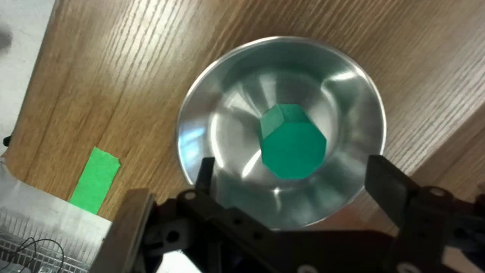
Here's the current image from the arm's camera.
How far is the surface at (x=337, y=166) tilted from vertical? about 49°
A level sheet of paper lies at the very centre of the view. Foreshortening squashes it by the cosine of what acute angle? about 22°
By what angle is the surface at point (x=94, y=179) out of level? about 1°
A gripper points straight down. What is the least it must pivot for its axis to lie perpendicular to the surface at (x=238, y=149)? about 2°
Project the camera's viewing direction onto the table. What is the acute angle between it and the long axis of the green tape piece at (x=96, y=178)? about 30°
